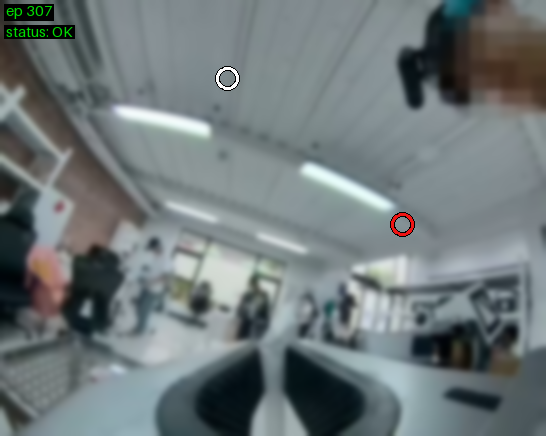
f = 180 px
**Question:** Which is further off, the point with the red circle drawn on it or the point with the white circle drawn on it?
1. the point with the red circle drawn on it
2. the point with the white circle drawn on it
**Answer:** 1

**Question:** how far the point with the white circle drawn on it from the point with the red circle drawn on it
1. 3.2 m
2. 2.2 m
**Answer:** 1

